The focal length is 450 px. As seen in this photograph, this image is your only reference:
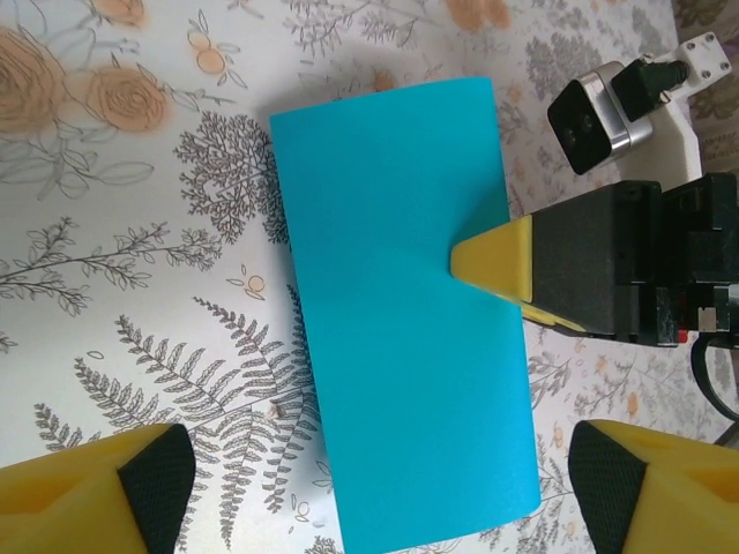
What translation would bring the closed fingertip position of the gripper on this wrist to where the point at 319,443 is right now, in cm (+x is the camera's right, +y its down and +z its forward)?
(-2.8, 4.5, 11.9)

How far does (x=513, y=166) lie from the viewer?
34.0 cm

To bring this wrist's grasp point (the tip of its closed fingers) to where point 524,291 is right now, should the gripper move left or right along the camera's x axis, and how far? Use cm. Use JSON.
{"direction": "right", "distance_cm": 5.7}

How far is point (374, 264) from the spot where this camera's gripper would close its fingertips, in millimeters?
112

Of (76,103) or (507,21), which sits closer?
(76,103)

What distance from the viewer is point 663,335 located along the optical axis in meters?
0.175

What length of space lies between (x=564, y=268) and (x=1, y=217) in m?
0.203

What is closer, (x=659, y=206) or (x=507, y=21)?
(x=659, y=206)

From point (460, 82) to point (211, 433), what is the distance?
0.188m

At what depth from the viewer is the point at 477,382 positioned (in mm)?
202

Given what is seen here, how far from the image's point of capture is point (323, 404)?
0.194 meters

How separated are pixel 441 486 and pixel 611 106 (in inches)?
7.43

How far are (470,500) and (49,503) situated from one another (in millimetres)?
174

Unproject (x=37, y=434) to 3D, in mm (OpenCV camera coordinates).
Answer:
(-113, 53, 149)

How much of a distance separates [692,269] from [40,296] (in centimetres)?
23.3

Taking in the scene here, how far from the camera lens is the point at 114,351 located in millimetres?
166

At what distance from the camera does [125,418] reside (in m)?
0.165

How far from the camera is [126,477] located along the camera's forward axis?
71mm

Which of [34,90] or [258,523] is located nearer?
[34,90]

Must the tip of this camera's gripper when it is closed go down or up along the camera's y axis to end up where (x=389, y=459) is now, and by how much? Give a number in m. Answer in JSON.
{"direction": "down", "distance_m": 0.045}

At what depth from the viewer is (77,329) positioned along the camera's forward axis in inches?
6.29

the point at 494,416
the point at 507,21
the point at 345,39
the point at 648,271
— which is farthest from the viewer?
the point at 507,21

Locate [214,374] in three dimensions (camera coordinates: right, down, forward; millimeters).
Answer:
(-67, 40, 187)

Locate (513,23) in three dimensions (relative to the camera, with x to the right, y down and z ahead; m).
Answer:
(0.114, -0.207, 0.364)

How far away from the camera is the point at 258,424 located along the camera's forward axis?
19.6 cm

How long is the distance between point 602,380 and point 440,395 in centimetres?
25.2

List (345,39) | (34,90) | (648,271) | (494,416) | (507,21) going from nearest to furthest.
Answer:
(34,90) → (648,271) → (494,416) → (345,39) → (507,21)
